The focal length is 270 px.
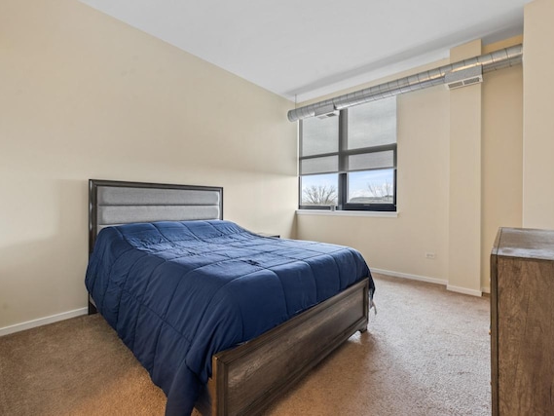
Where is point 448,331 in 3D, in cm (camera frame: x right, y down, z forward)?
(149, 108, 243)

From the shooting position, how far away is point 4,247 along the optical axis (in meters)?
2.22

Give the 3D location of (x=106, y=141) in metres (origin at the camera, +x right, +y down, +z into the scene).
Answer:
(-1.75, -0.68, 2.78)

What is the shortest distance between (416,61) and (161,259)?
3992mm

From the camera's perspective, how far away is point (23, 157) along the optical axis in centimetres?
230

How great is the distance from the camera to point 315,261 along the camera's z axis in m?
1.95

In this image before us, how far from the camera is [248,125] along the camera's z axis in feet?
14.0

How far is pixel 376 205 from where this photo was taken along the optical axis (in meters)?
4.41

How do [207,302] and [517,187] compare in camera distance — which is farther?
[517,187]

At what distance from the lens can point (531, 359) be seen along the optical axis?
0.84 metres

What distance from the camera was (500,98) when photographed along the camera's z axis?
3247 mm

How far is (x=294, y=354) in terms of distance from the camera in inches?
64.4

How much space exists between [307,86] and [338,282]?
11.5 ft

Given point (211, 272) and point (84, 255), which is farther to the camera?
point (84, 255)

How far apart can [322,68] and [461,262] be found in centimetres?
313

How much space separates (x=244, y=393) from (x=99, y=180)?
2.41 metres

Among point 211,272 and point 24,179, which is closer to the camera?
point 211,272

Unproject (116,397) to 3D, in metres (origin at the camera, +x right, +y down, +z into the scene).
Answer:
(-0.93, 1.09, 1.57)

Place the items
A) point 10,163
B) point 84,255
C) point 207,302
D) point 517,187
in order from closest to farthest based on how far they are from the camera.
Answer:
1. point 207,302
2. point 10,163
3. point 84,255
4. point 517,187

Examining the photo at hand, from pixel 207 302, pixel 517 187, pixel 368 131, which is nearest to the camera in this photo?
pixel 207 302

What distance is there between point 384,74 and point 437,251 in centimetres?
264

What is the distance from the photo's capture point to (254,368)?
1388 millimetres

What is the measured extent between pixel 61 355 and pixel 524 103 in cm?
445
